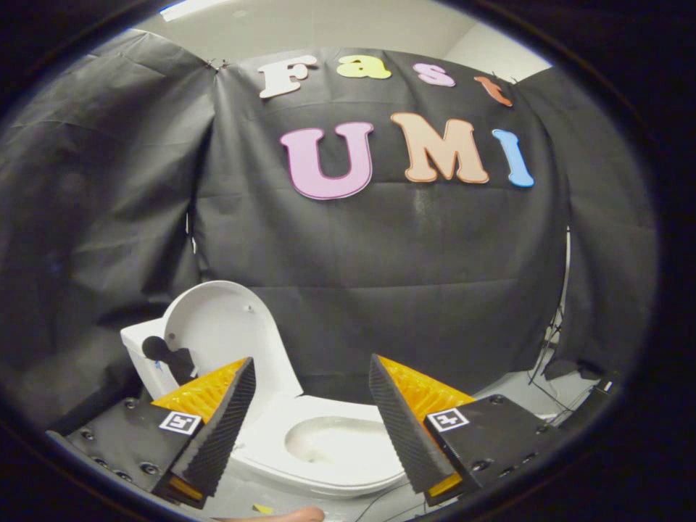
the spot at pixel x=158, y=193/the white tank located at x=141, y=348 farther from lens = spot at pixel x=158, y=193
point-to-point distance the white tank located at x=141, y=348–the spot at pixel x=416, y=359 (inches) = 30.5
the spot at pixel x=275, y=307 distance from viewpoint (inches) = 28.8
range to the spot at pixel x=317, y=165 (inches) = 27.9
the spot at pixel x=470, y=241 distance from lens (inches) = 28.2
